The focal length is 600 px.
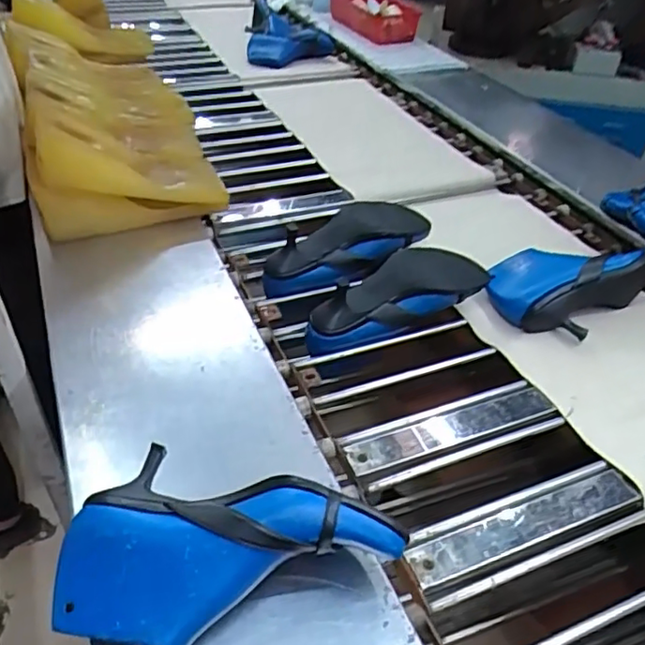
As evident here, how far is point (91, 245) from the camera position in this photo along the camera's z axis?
35.68 inches

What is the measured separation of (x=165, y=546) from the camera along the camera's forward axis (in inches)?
18.03

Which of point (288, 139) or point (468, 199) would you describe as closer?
point (468, 199)

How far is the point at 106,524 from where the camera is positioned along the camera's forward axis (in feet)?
1.536

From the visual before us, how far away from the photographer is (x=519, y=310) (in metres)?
0.841

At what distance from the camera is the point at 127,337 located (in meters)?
0.753

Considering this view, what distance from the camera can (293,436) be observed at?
62.3 centimetres

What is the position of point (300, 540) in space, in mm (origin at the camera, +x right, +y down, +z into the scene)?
(-17, 165, 457)

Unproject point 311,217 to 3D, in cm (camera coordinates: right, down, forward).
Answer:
(-1.9, -18.7, 106.6)

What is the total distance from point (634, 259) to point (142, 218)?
0.727m

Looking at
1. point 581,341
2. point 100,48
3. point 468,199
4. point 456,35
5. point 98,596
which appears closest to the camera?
point 98,596

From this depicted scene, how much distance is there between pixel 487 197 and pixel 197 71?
1130 millimetres

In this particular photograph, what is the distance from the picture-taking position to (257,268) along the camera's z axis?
90.4cm

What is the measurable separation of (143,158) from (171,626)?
78.1cm

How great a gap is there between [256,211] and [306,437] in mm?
554

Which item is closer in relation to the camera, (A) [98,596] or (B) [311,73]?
(A) [98,596]

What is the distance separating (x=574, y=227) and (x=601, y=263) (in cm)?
28.5

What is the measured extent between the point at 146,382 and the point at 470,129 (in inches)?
41.88

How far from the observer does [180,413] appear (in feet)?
2.116

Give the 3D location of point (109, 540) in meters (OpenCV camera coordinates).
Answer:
(-0.164, 0.168, 0.463)

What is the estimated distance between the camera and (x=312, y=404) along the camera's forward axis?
71.7 centimetres

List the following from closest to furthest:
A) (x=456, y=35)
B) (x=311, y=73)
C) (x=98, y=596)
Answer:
(x=98, y=596) < (x=311, y=73) < (x=456, y=35)
